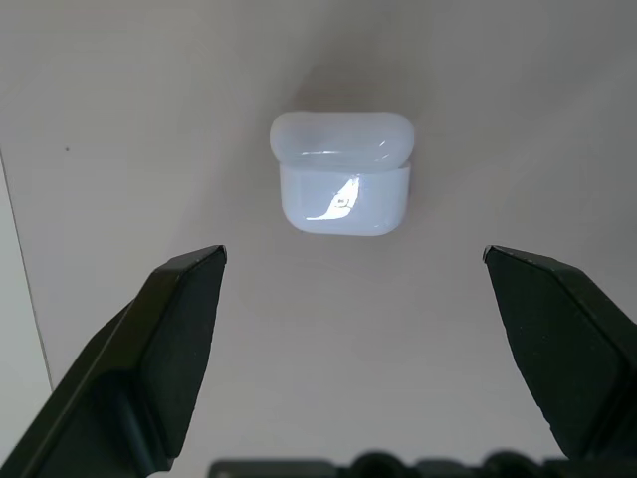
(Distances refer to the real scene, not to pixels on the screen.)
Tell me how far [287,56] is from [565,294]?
118mm

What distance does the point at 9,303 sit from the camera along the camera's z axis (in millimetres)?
235

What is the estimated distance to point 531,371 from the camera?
83mm

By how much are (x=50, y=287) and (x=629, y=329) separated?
0.260m

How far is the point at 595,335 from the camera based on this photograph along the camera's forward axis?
0.064 metres

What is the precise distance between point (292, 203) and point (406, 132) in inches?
1.86

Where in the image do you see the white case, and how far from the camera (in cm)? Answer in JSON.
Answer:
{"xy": [340, 185], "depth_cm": 13.4}

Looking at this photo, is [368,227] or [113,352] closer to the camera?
[113,352]

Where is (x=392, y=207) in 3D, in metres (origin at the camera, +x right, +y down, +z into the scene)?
(0.026, -0.011, 0.136)

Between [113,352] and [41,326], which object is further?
[41,326]

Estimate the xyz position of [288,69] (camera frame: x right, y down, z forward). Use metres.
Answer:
(-0.011, -0.063, 0.142)

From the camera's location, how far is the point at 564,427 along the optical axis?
7.3 cm

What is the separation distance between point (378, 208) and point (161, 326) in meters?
0.090

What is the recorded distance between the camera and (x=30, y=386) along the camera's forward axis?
0.882 feet

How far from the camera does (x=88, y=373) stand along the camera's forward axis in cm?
5.8

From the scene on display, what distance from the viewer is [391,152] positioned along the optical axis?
126 mm

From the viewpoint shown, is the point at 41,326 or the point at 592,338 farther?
the point at 41,326

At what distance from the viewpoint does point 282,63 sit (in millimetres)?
142
